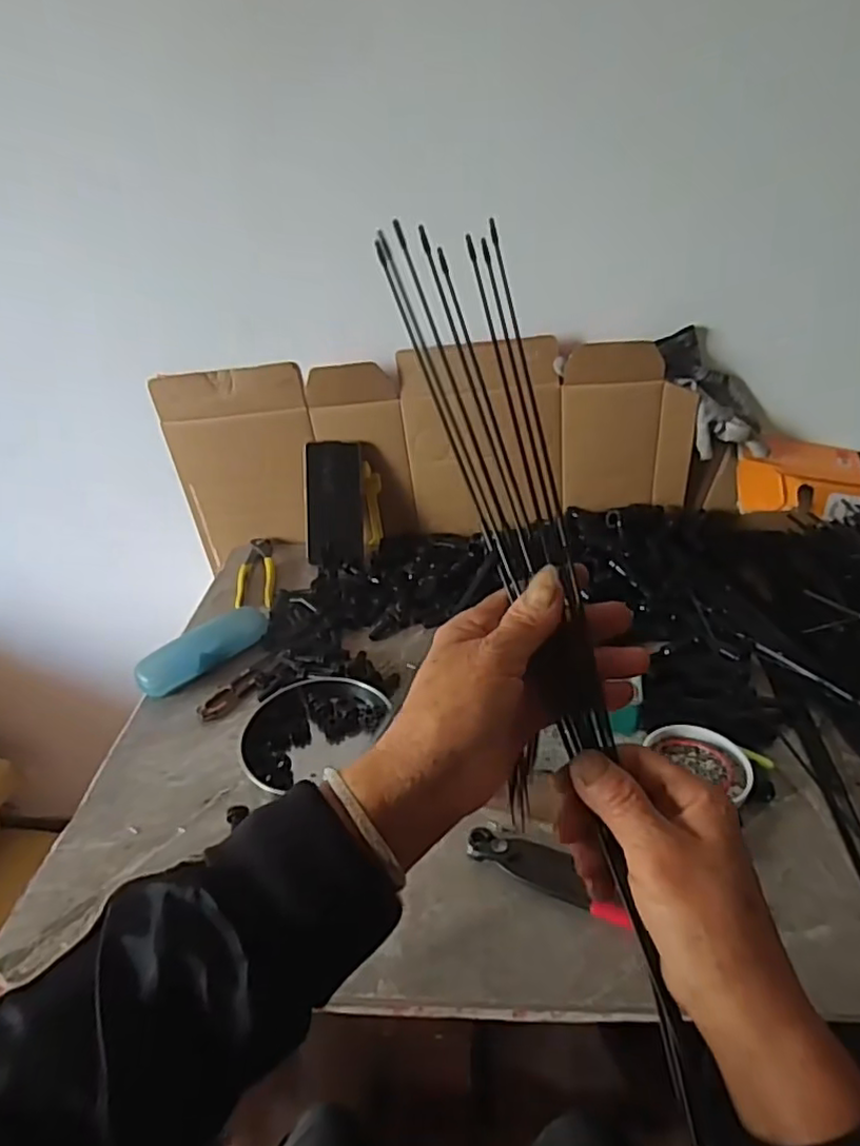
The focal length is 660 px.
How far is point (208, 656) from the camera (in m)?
0.696
